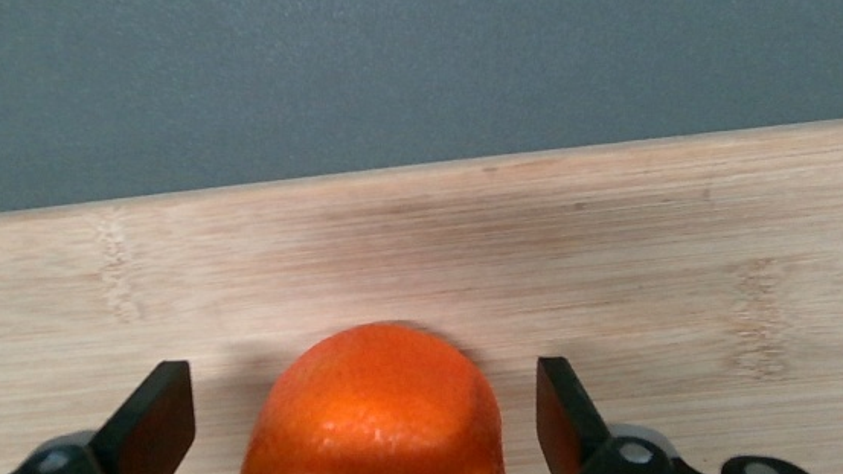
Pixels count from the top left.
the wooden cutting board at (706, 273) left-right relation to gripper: Right
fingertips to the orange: 3.7 cm
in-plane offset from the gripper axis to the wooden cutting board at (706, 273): 9.6 cm to the right and 3.4 cm up
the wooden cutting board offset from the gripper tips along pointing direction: 0.6 cm
